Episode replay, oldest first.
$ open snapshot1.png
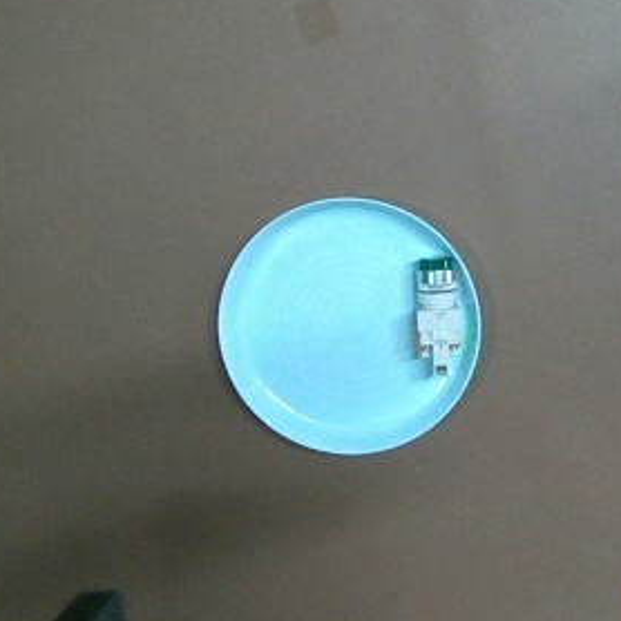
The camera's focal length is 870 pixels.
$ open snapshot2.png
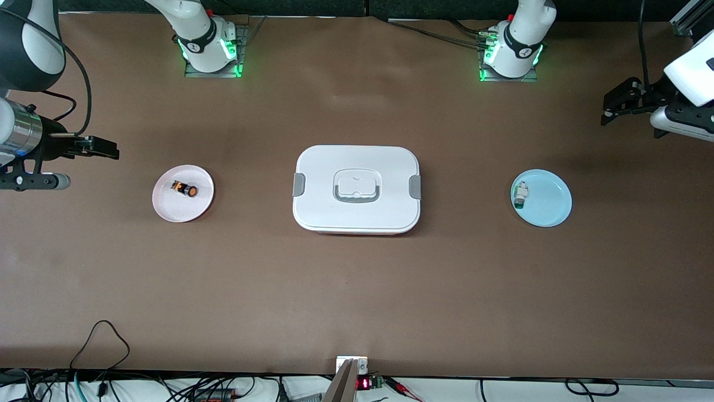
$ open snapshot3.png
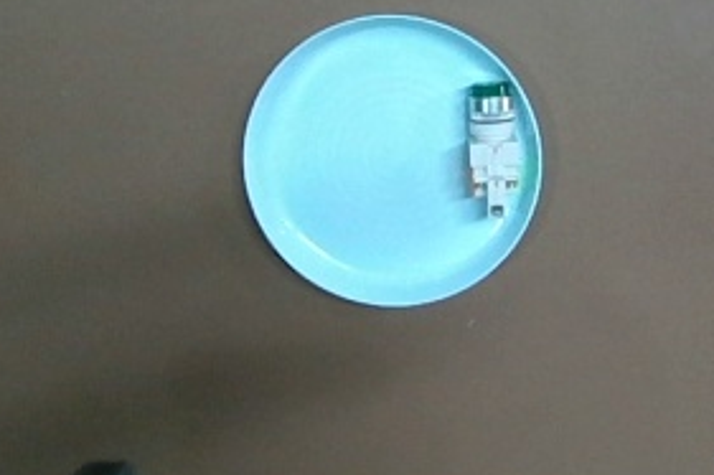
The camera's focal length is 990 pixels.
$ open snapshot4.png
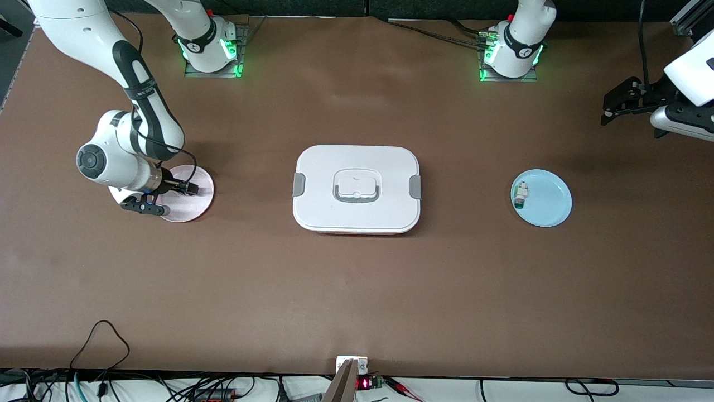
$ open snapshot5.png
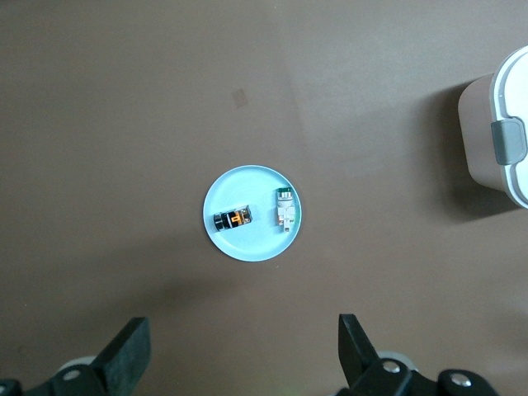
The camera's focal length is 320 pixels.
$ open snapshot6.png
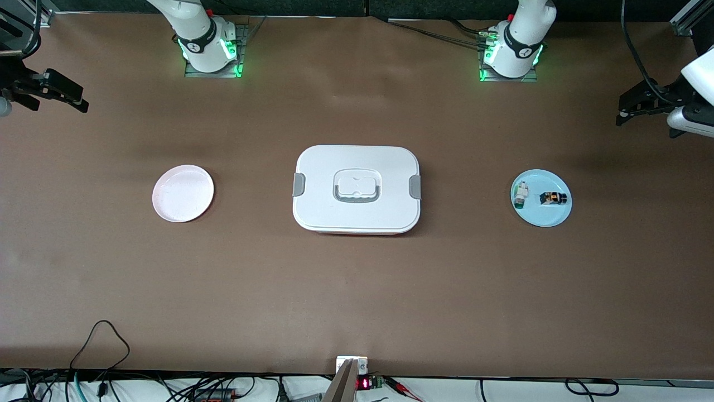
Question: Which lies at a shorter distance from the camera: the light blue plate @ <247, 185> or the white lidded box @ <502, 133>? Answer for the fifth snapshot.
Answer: white lidded box

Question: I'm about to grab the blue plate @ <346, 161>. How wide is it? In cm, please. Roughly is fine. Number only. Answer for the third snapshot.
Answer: 19

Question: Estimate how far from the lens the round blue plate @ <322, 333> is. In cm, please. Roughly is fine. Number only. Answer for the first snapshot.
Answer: 62

